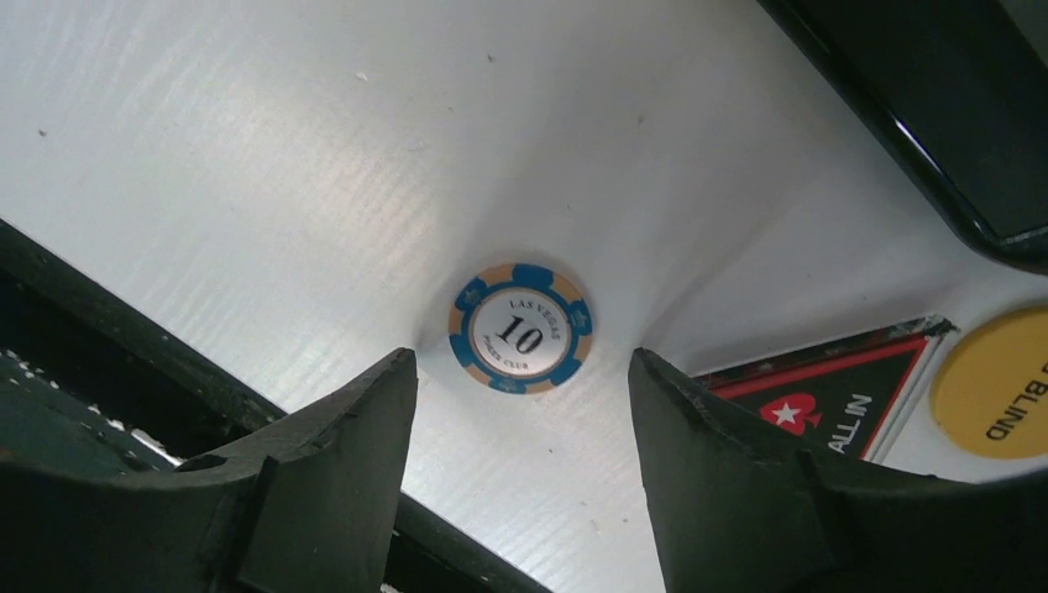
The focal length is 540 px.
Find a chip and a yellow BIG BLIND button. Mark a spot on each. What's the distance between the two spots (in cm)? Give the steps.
Chip: at (522, 320), depth ≈ 14.9 cm
Yellow BIG BLIND button: at (991, 382), depth ≈ 14.4 cm
Difference in the image plane ≈ 12.9 cm
Depth difference = 14.9 - 14.4 = 0.5 cm
Distance = √(difference in the image plane² + depth difference²) = √(12.9² + 0.5²) = 12.9 cm
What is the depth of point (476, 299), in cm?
14.7
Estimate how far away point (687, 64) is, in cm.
12.0
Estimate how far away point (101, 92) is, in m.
0.131
